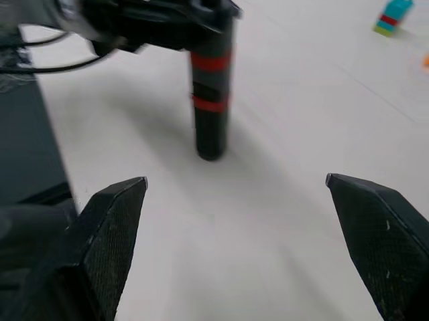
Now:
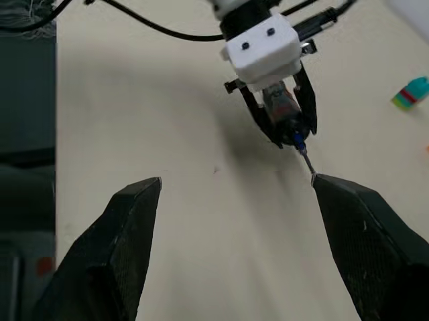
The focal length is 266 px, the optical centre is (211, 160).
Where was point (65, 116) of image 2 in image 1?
[60, 129]
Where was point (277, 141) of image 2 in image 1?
moved
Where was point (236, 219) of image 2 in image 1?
[253, 177]
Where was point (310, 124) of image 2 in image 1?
moved
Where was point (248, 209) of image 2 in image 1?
[261, 166]
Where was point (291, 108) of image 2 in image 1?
moved
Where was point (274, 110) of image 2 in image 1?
moved
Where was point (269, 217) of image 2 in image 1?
[284, 167]
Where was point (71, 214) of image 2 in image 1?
hidden
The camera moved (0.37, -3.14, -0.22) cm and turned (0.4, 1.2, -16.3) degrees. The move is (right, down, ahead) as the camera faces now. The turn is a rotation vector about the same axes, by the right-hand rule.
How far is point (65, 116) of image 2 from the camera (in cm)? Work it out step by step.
Same point in image 1: (60, 129)
Lens distortion: small
Corrected for the turn = (60, 129) rotated by (-0.4, -1.2, 16.3) degrees = (68, 88)
Parallax in y = 88 - 116 = -28 px
Pixels from centre = 88 - 160 = -72 px
Depth = (focal length * move down - pixels from centre * move ahead) / parallax = (266 * (-3.14) - (-72) * (-0.22)) / (-28) = (-835.24 - 15.84) / (-28) = -851.08 / (-28) = 30.4 cm
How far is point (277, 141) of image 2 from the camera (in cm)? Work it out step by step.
Same point in image 1: it moved, so can't triangulate
Depth by eye: about 28.1 cm
